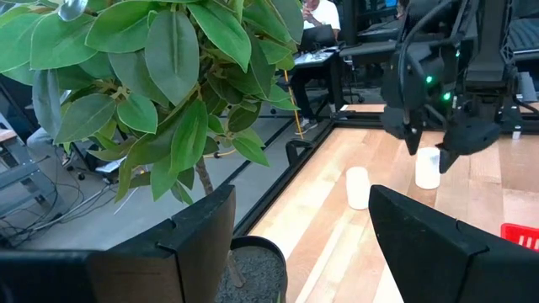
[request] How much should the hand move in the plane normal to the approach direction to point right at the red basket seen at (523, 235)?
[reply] 29.5 centimeters to the right, 14.9 centimeters down
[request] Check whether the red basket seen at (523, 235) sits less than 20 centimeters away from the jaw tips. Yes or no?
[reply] no
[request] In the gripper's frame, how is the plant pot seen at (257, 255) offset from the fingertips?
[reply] 3.0 centimeters to the left, 19.0 centimeters down, 19.4 centimeters forward
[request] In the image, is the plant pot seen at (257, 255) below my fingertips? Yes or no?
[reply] yes
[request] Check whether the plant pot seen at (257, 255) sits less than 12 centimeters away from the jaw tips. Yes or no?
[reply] no
